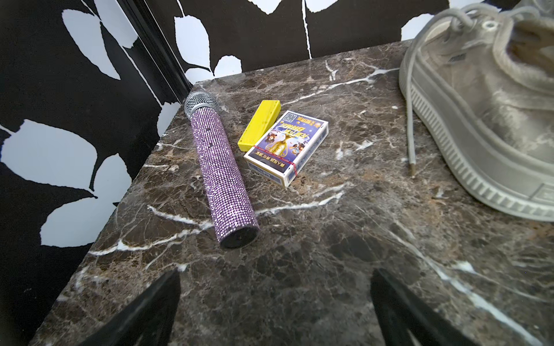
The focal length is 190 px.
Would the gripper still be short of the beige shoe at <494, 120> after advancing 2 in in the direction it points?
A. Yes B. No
A. Yes
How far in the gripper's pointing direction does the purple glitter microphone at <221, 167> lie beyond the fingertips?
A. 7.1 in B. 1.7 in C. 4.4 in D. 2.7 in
C. 4.4 in
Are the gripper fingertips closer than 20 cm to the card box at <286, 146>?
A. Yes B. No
A. Yes
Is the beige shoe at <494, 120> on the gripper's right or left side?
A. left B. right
B. right
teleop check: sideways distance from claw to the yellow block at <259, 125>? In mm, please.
Left: 17 mm
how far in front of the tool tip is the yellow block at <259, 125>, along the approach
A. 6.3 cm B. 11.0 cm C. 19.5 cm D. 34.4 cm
C. 19.5 cm
